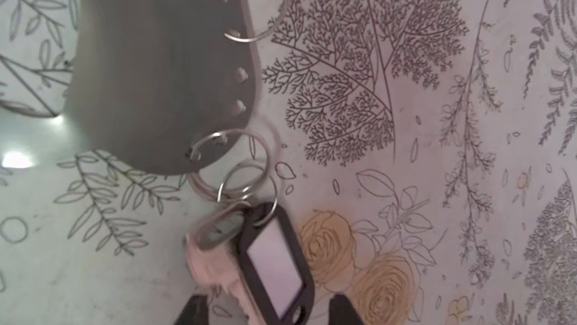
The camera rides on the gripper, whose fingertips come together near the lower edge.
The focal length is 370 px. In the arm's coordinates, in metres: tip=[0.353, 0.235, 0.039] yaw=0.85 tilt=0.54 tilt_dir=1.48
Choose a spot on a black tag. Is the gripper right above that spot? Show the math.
Black tag: pixel (269, 252)
Where the gripper would land: (237, 278)
Error right in the picture ≈ 0.012 m
Error up in the picture ≈ 0.005 m
Picture right, in the arm's axes = (cos(yaw), sin(yaw)) = (cos(0.85), sin(0.85)) = (0.660, 0.751)
Picture up, in the arm's axes = (-sin(yaw), cos(yaw)) = (-0.751, 0.660)
Move = error right × picture right + error up × picture up = 0.012 × (0.660, 0.751) + 0.005 × (-0.751, 0.660) = (0.004, 0.012) m
Goal = tip + move = (0.353, 0.235) + (0.004, 0.012) = (0.357, 0.247) m
Length of the move = √(0.004² + 0.012²) = 0.013 m
Lined up (within 0.02 m)? 0.013 < 0.02, so yes
